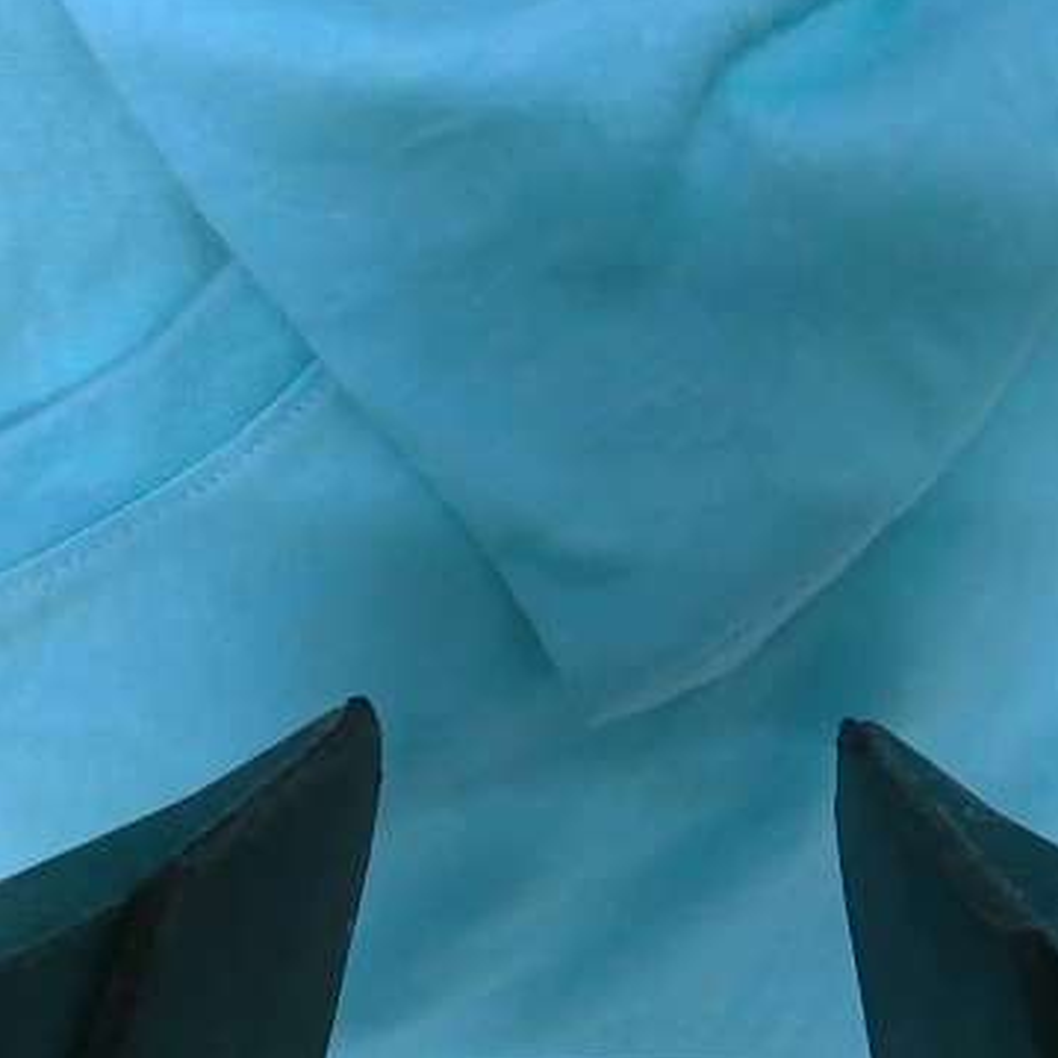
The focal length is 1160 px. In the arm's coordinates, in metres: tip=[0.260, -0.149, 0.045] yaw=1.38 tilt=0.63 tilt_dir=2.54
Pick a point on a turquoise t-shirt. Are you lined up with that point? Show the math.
Turquoise t-shirt: pixel (638, 337)
Spot straight below the gripper: (561, 665)
Error right in the image ≈ 0.011 m
Error up in the image ≈ 0.048 m
Image right, in the arm's axes = (cos(yaw), sin(yaw)) = (cos(1.38), sin(1.38)) = (0.190, 0.982)
Image up, in the arm's axes = (-sin(yaw), cos(yaw)) = (-0.982, 0.190)
Move = error right × image right + error up × image up = 0.011 × (0.190, 0.982) + 0.048 × (-0.982, 0.190) = (-0.045, 0.020) m
Goal = tip + move = (0.260, -0.149) + (-0.045, 0.020) = (0.215, -0.129) m
Length of the move = √((-0.045)² + 0.020²) = 0.049 m
Lined up (within 0.02 m)? 0.049 ≥ 0.02, so no
